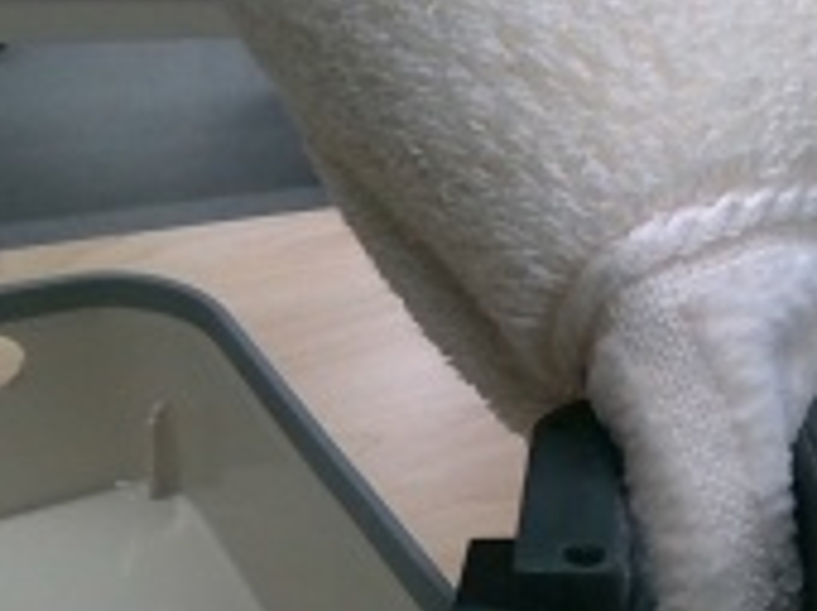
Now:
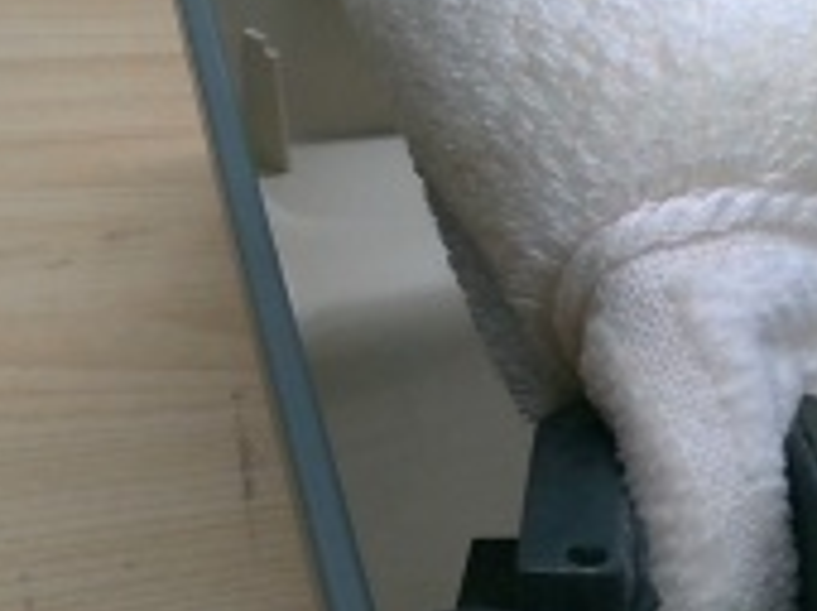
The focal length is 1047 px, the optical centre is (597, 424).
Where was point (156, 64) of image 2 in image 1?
out of view
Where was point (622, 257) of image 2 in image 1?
moved
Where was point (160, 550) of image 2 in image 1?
out of view
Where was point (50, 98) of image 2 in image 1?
out of view
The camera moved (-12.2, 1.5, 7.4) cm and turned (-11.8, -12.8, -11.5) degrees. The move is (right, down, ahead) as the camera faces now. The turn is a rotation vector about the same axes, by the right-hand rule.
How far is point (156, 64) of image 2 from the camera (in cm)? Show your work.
Same point in image 1: out of view, so can't triangulate
Depth ≈ 29.9 cm
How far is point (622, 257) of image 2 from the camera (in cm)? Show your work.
Same point in image 1: it moved, so can't triangulate
Depth ≈ 9.6 cm
